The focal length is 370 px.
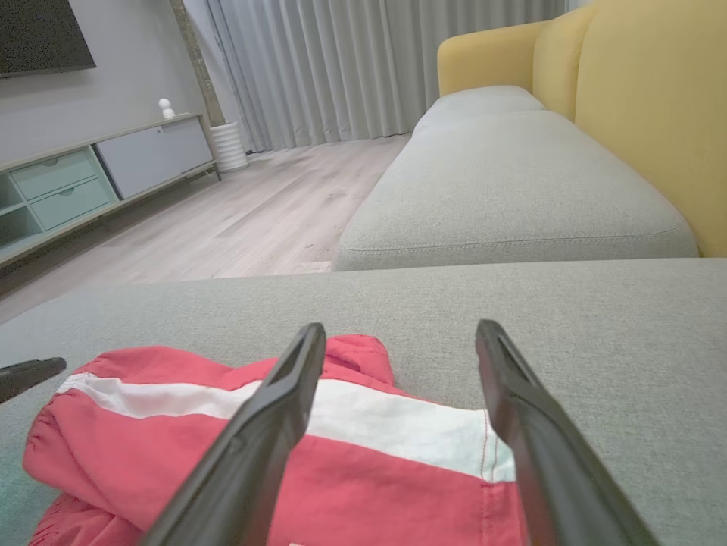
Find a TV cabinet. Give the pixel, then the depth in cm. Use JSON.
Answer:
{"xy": [47, 189], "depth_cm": 189.5}

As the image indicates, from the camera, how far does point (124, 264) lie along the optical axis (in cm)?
179.8

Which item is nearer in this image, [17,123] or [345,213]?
[345,213]

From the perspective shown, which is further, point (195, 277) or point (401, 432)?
point (195, 277)

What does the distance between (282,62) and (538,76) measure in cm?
243.3

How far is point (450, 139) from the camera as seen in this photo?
1.072 m

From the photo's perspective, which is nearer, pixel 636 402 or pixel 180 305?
pixel 636 402

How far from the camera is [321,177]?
2.580m

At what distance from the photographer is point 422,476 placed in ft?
0.539

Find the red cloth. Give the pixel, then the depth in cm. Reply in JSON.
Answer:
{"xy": [138, 439], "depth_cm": 19.8}

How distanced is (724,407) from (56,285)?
2180 mm

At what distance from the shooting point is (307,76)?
3.582 m

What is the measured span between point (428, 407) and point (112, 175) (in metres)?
2.536

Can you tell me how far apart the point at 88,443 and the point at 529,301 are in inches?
12.67

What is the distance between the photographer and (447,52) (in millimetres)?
2492

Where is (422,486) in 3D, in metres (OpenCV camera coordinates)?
(0.027, 0.098, 0.162)

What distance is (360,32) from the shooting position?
329.3 cm

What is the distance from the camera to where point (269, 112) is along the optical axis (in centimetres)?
384.4

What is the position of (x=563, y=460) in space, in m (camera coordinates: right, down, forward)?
(0.034, 0.032, 0.059)
